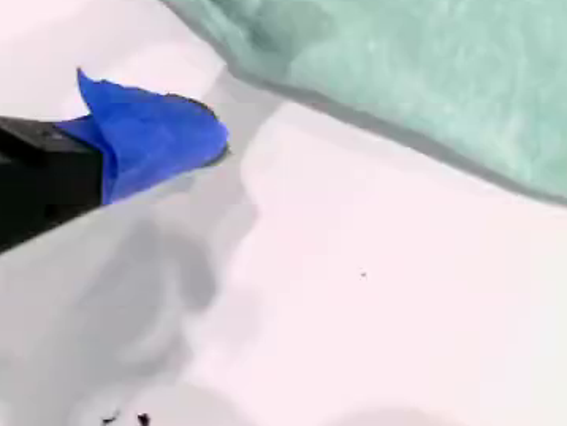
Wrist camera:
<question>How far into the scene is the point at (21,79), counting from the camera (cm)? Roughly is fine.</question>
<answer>Roughly 17 cm.</answer>
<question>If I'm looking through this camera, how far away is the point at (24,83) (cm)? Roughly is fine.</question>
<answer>17 cm, roughly.</answer>
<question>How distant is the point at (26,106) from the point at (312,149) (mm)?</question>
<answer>Straight line: 82 mm.</answer>
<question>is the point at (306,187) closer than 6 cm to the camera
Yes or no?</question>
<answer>No</answer>
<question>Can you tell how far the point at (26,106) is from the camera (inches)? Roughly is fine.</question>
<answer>6 in or so.</answer>
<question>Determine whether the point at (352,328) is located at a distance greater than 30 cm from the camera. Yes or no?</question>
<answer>No</answer>
